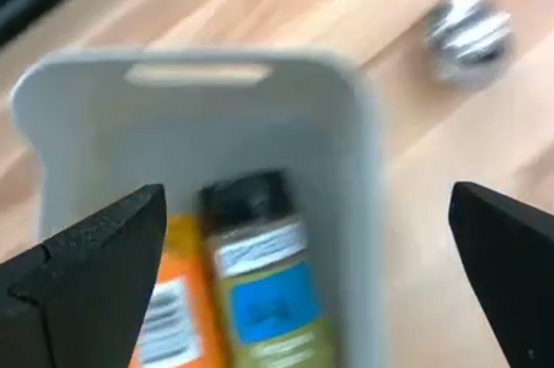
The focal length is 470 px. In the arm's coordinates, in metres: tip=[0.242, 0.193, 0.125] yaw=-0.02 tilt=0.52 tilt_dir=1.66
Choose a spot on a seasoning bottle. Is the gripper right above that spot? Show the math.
Seasoning bottle: pixel (253, 226)
Spot straight below the gripper: (302, 201)
Gap right in the picture ≈ -0.021 m
Gap up in the picture ≈ -0.010 m
Picture right, in the arm's axes = (cos(yaw), sin(yaw)) = (cos(-0.02), sin(-0.02)) = (1.000, -0.020)
Picture up, in the arm's axes = (-sin(yaw), cos(yaw)) = (0.020, 1.000)
Move = gap right × picture right + gap up × picture up = -0.021 × (1.000, -0.020) + (-0.010) × (0.020, 1.000) = (-0.021, -0.010) m
New position = tip + move = (0.242, 0.193) + (-0.021, -0.010) = (0.221, 0.183) m
Length of the move = √((-0.021)² + (-0.010)²) = 0.023 m
Lined up (within 0.02 m)? 0.023 ≥ 0.02, so no
